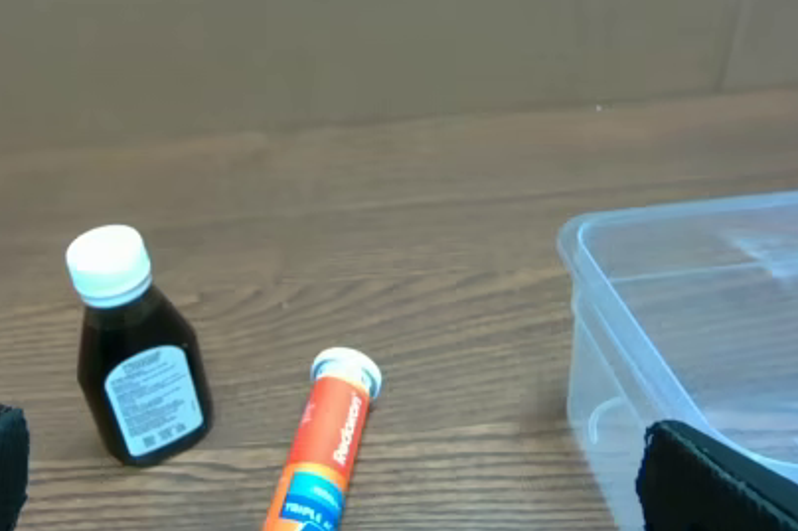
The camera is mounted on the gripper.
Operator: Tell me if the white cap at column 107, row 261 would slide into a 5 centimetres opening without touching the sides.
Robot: yes
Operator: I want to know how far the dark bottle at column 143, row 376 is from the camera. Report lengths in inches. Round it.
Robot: 11
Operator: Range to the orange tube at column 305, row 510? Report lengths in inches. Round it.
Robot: 9
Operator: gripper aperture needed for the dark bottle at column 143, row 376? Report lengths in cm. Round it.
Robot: 5
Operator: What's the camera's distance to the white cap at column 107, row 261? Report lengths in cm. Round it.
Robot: 25
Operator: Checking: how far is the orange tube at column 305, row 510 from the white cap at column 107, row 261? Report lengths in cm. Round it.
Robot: 12
